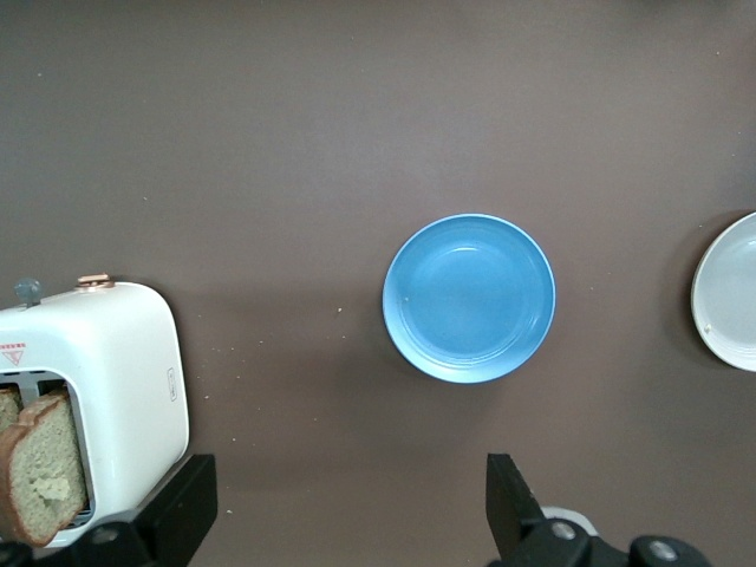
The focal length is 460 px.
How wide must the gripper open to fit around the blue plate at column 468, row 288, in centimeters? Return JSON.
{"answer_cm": 19.6}
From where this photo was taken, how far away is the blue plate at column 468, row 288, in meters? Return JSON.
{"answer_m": 0.538}
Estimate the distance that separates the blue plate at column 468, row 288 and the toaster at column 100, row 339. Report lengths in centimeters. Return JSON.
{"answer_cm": 37.8}
